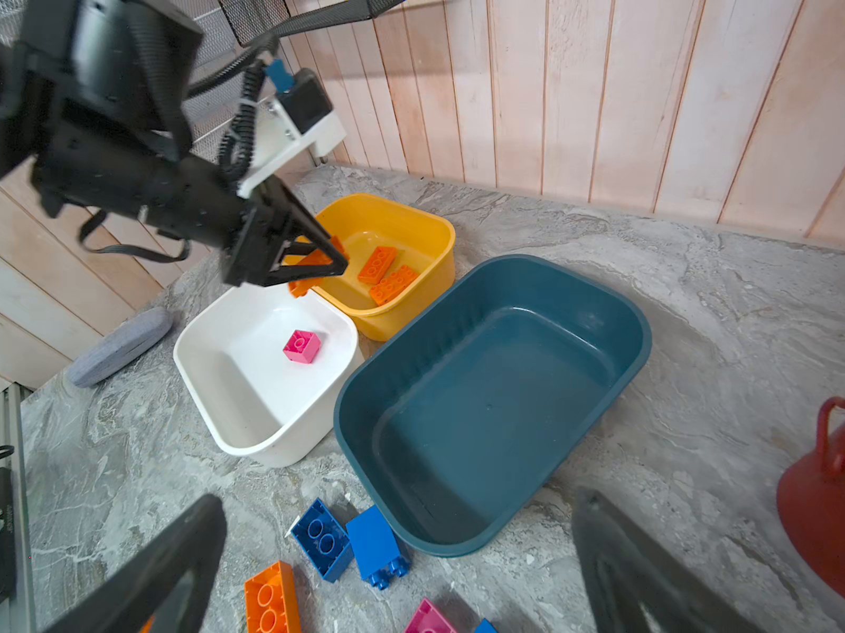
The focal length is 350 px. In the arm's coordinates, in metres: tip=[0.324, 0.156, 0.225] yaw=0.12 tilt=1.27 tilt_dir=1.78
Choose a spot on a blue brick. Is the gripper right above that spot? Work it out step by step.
Blue brick: pixel (320, 535)
Where the gripper would land: (483, 619)
Gap right in the picture ≈ -0.117 m
Gap up in the picture ≈ 0.053 m
Picture right, in the arm's axes = (cos(yaw), sin(yaw)) = (cos(0.12), sin(0.12)) = (0.993, 0.120)
Picture up, in the arm's axes = (-sin(yaw), cos(yaw)) = (-0.120, 0.993)
Move = gap right × picture right + gap up × picture up = -0.117 × (0.993, 0.120) + 0.053 × (-0.120, 0.993) = (-0.123, 0.039) m
Goal = tip + move = (0.324, 0.156) + (-0.123, 0.039) = (0.201, 0.195) m
Distance to move = √((-0.123)² + 0.039²) = 0.129 m
Lined up (within 0.02 m)? 0.129 ≥ 0.02, so no
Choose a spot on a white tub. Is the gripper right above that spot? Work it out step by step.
White tub: pixel (264, 399)
Where the gripper would land: (483, 619)
Gap right in the picture ≈ -0.218 m
Gap up in the picture ≈ 0.202 m
Picture right, in the arm's axes = (cos(yaw), sin(yaw)) = (cos(0.12), sin(0.12)) = (0.993, 0.120)
Picture up, in the arm's axes = (-sin(yaw), cos(yaw)) = (-0.120, 0.993)
Move = gap right × picture right + gap up × picture up = -0.218 × (0.993, 0.120) + 0.202 × (-0.120, 0.993) = (-0.241, 0.174) m
Goal = tip + move = (0.324, 0.156) + (-0.241, 0.174) = (0.083, 0.330) m
Distance to move = √((-0.241)² + 0.174²) = 0.297 m
Lined up (within 0.02 m)? 0.297 ≥ 0.02, so no
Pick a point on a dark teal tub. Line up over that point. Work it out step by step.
Dark teal tub: pixel (468, 407)
Where the gripper would land: (483, 619)
Gap right in the picture ≈ 0.015 m, after correcting for the viewing angle (in raw pixels, the point is left of the landing spot)
Gap up in the picture ≈ 0.144 m
Picture right, in the arm's axes = (cos(yaw), sin(yaw)) = (cos(0.12), sin(0.12)) = (0.993, 0.120)
Picture up, in the arm's axes = (-sin(yaw), cos(yaw)) = (-0.120, 0.993)
Move = gap right × picture right + gap up × picture up = 0.015 × (0.993, 0.120) + 0.144 × (-0.120, 0.993) = (-0.002, 0.145) m
Goal = tip + move = (0.324, 0.156) + (-0.002, 0.145) = (0.322, 0.301) m
Distance to move = √((-0.002)² + 0.145²) = 0.145 m
Already lined up (within 0.02 m)? 0.145 ≥ 0.02, so no
